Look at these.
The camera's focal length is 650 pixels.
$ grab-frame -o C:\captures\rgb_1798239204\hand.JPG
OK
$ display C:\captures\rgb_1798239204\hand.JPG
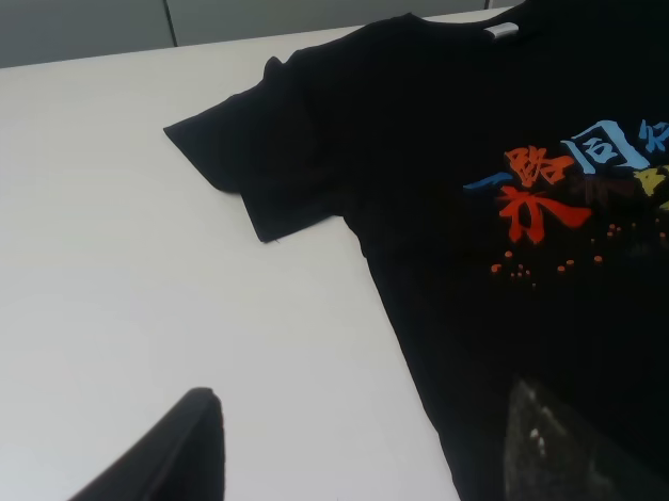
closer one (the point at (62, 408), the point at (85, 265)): the point at (62, 408)
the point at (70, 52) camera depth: 0.756 m
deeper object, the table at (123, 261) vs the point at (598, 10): the point at (598, 10)
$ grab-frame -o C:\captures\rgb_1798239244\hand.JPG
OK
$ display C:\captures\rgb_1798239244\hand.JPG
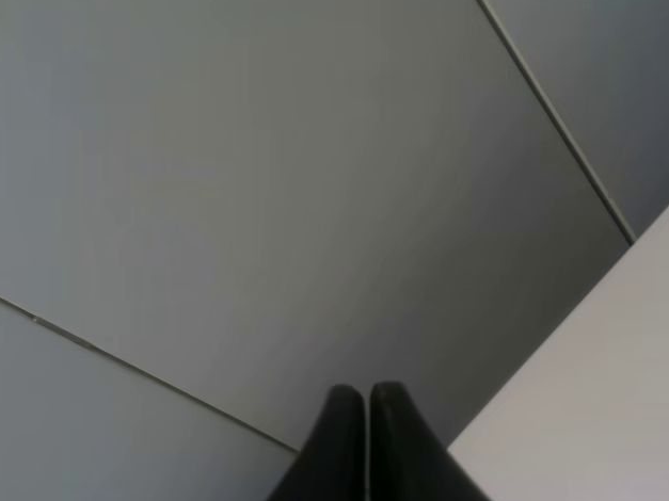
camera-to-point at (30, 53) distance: 0.371 m
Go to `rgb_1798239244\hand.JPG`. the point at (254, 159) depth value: 0.458 m
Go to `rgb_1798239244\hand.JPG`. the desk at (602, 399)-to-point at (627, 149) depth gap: 0.149 m
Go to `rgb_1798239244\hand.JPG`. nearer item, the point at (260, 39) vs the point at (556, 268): the point at (260, 39)
